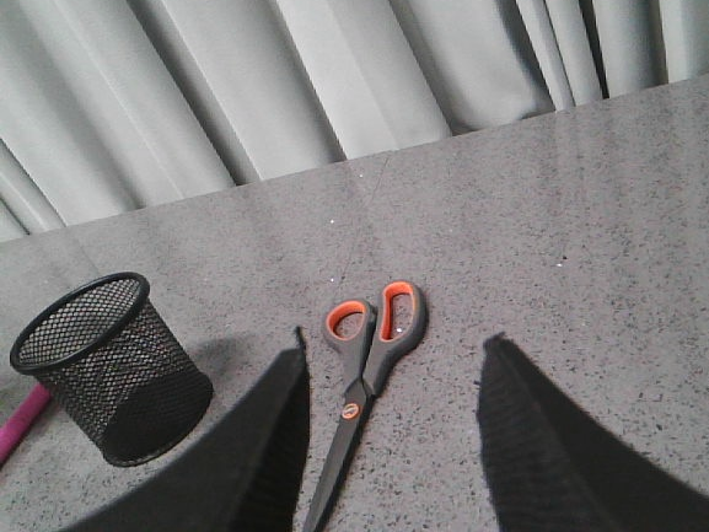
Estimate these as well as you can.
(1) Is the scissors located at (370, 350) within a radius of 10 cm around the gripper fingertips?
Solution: no
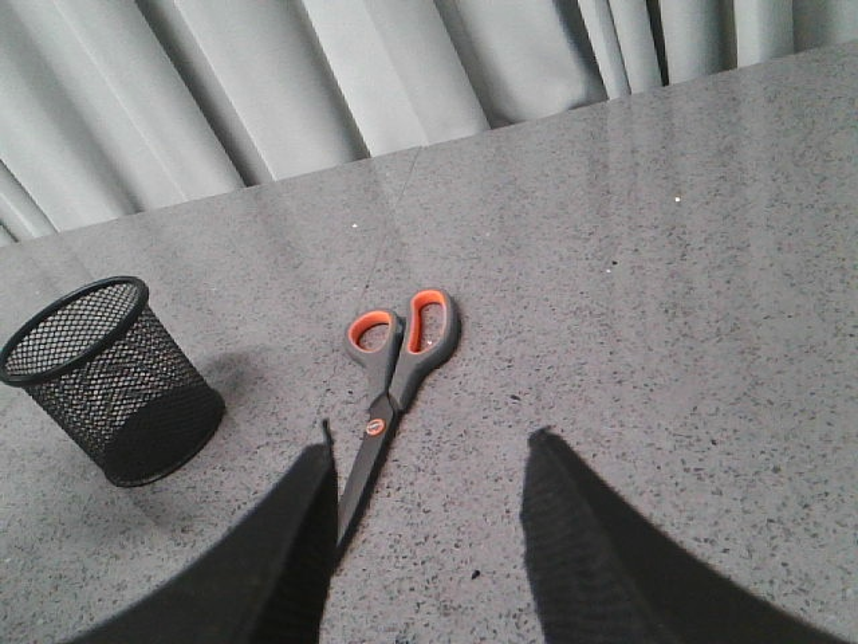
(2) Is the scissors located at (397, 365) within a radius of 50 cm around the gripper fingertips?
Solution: yes
